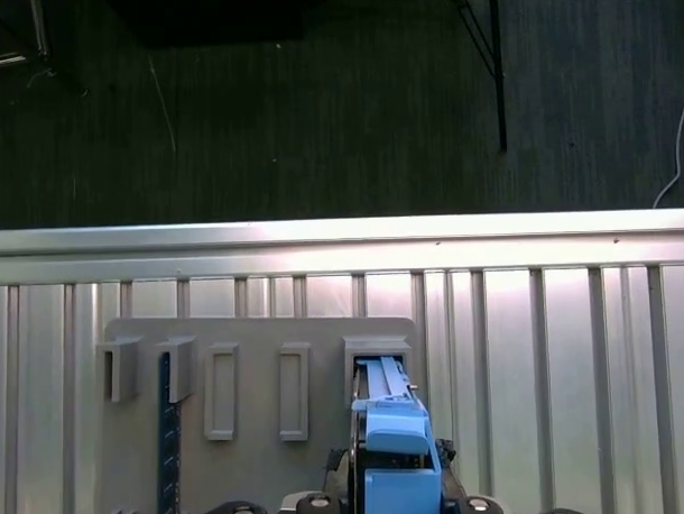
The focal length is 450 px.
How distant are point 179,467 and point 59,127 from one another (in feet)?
3.627

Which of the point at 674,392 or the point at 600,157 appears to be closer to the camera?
the point at 674,392

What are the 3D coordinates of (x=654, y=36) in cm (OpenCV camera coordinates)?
(75.4, -53.2, 106.6)

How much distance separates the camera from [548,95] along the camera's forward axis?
3.472 ft

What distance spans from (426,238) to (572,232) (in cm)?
9.8

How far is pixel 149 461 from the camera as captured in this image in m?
0.281

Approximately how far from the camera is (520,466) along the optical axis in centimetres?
28.9

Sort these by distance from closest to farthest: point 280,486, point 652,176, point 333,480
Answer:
point 333,480, point 280,486, point 652,176

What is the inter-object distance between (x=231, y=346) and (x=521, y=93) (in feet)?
3.378

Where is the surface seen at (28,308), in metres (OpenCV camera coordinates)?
(-0.208, 0.034, 0.291)

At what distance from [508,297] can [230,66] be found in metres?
1.009

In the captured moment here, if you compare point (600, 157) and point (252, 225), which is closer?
point (252, 225)

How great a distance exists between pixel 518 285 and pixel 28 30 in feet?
4.438

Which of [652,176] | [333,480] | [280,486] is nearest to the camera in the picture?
[333,480]

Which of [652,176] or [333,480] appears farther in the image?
[652,176]

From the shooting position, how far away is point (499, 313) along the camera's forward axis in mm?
292

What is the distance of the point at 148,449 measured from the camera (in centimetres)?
28.1

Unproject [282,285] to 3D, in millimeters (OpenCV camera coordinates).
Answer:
(-39, 19, 292)

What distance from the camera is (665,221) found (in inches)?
11.57

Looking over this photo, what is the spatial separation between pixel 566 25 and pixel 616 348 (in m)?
1.063

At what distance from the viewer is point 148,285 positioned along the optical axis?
29.1 cm

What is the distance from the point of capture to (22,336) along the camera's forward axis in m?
0.291

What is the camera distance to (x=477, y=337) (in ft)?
0.957
